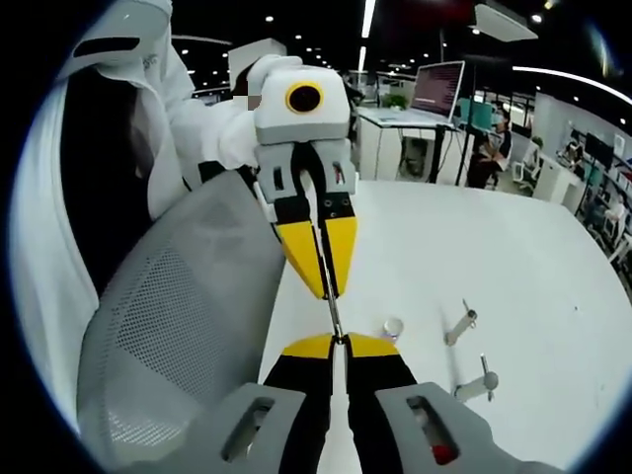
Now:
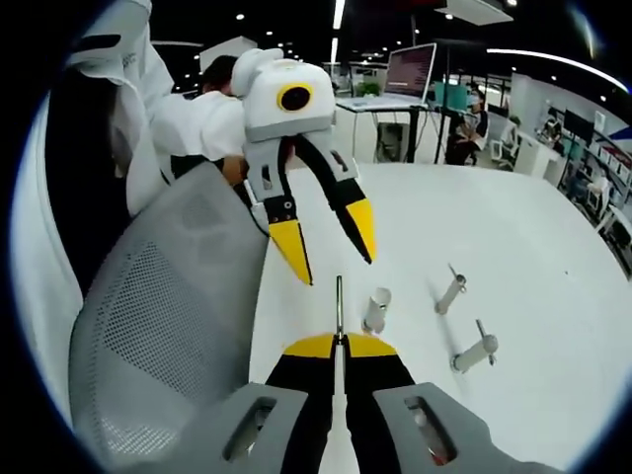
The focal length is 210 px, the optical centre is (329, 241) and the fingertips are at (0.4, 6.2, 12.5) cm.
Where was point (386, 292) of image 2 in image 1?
[399, 322]
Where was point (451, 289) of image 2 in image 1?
[462, 323]
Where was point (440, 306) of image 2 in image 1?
[450, 337]
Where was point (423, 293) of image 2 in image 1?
[434, 320]
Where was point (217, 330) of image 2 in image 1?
[230, 336]
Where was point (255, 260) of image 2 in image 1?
[272, 271]
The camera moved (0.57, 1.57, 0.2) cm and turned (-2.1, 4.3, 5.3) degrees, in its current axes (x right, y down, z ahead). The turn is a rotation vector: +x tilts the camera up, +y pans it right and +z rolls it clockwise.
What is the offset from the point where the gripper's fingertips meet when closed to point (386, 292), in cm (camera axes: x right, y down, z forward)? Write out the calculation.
In image 1: (399, 322)
Lens distortion: too large to triangulate
Depth by eye ≈ 18.0 cm
Right of the camera ≈ 5.2 cm
Down from the camera ≈ 4.6 cm
From the fingertips = (right, down, depth) - fingertips = (5.2, 4.6, 18.0) - (0.4, 6.2, 12.5) = (4.8, -1.6, 5.5) cm
Between the fingers? no
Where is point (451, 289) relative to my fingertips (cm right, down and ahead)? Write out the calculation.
In image 1: (462, 323)
Lens distortion: too large to triangulate
Depth by eye ≈ 19.4 cm
Right of the camera ≈ 13.2 cm
Down from the camera ≈ 5.1 cm
From the fingertips = (right, down, depth) - fingertips = (13.2, 5.1, 19.4) - (0.4, 6.2, 12.5) = (12.8, -1.1, 6.9) cm
Between the fingers? no
